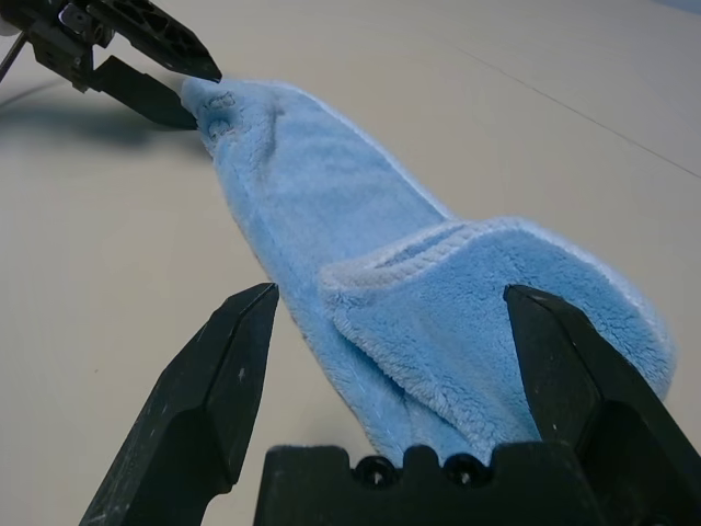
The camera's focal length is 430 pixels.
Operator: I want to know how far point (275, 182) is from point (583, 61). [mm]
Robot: 479
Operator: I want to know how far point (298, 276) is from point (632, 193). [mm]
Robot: 271
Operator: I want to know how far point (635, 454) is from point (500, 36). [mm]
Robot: 633
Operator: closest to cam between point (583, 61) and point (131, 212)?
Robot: point (131, 212)
